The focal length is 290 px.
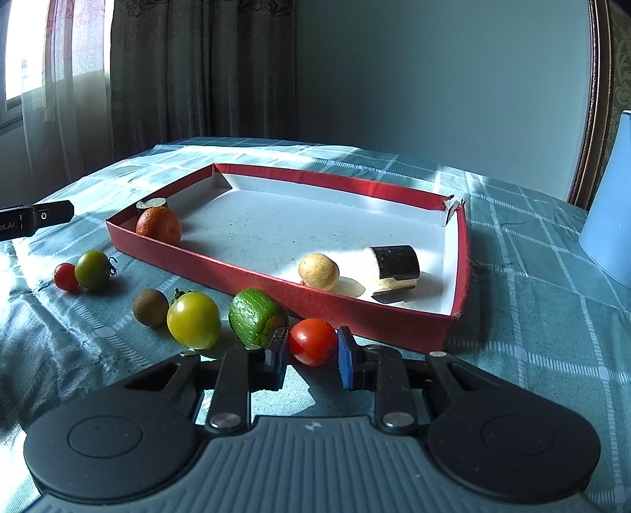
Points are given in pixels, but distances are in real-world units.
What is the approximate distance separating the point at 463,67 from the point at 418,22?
24.4cm

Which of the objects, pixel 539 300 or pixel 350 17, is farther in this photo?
pixel 350 17

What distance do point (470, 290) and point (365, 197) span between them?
0.531 feet

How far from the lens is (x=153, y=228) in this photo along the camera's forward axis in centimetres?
23.0

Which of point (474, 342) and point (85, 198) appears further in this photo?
point (85, 198)

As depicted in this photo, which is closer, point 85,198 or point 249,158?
point 85,198

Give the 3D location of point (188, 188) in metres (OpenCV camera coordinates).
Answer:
(-0.158, -0.095, 0.347)

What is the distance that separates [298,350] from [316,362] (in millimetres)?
12

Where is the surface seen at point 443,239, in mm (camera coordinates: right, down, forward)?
(135, -24, 282)

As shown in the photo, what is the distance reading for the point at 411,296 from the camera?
0.213m

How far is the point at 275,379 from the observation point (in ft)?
0.303

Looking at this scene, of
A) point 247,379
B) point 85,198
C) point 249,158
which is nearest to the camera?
point 247,379

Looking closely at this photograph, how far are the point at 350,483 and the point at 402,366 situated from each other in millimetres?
45

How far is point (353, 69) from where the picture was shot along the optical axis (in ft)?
3.366

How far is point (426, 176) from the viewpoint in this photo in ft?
1.548

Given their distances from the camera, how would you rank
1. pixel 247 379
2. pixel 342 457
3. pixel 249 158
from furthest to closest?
pixel 249 158 > pixel 247 379 > pixel 342 457

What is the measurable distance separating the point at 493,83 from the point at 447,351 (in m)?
1.021

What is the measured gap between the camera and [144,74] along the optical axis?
29.73 inches

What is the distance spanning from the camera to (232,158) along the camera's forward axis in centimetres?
52.0

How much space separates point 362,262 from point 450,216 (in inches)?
5.05

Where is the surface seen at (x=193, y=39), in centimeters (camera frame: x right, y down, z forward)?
(-41.0, -77.0, 74.1)

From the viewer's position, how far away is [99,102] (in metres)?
0.682

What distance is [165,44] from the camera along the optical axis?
71.3 cm
